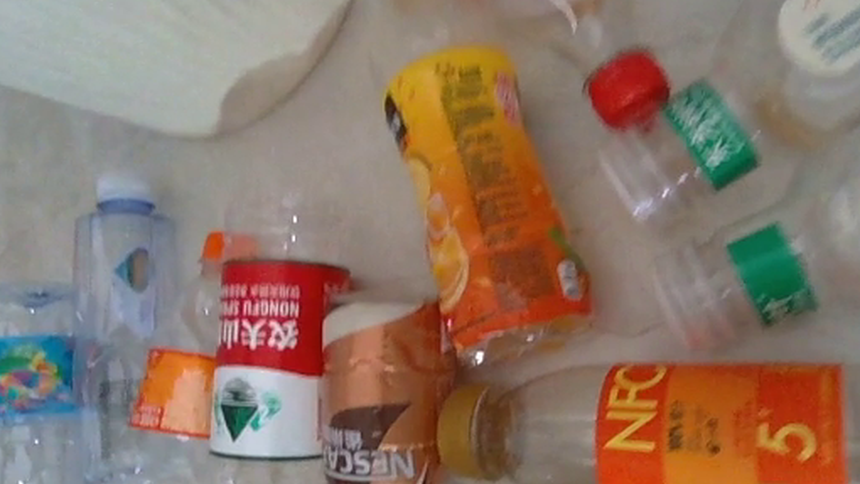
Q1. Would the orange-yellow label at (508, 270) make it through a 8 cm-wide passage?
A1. yes

